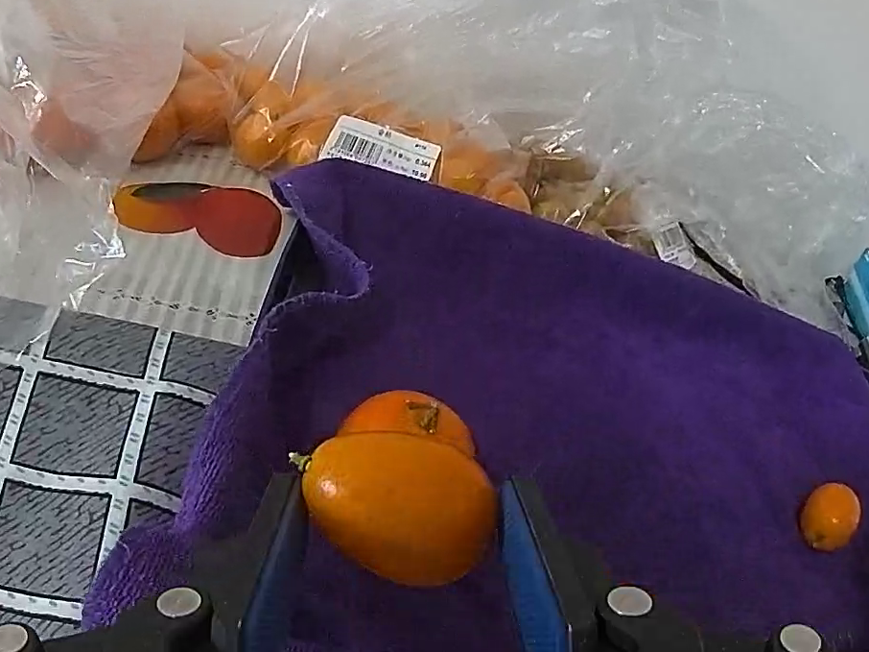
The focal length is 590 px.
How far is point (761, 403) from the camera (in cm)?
27.8
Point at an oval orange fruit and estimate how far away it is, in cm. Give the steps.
Location: (398, 502)
Endpoints: (303, 473), (492, 536)
Apparent size = √((492 − 303)² + (536 − 473)²) = 199 px
Actual size ≈ 3.9 cm
Depth = focal length × actual size ÷ apparent size = 590 × 3.9 ÷ 199 = 11.6 cm
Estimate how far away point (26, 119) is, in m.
0.19
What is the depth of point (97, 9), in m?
0.25
